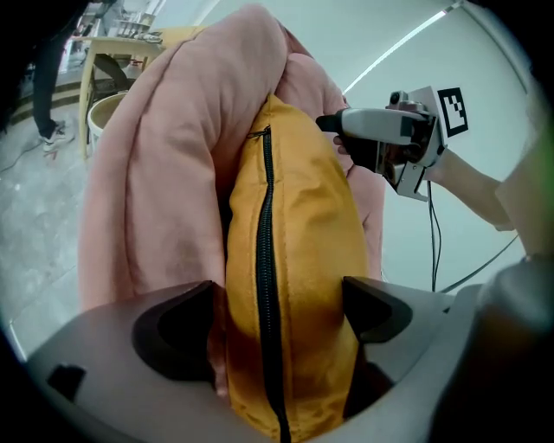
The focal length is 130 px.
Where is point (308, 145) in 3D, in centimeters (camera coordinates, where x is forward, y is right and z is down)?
(12.3, 3.0, -7.7)

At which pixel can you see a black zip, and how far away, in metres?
(267,260), 0.094 metres

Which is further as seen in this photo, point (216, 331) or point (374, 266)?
point (374, 266)

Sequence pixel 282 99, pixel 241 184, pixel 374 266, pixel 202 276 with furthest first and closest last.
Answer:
1. pixel 374 266
2. pixel 282 99
3. pixel 241 184
4. pixel 202 276

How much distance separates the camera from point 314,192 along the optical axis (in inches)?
3.73

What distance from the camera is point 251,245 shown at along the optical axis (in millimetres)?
98

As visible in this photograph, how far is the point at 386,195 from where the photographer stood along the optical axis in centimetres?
59.5

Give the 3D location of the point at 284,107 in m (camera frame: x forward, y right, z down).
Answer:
(0.129, 0.006, -0.135)

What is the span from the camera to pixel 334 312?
0.309ft

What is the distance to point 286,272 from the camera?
0.296ft

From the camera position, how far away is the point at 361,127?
3.21 inches

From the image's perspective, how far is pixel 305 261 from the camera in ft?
0.313

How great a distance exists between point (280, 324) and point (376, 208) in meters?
0.495

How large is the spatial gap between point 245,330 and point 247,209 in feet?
0.324

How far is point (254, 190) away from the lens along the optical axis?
11.2 cm

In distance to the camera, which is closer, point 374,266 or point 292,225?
point 292,225

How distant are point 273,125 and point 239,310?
17.2 cm

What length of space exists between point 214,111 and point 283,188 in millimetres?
86
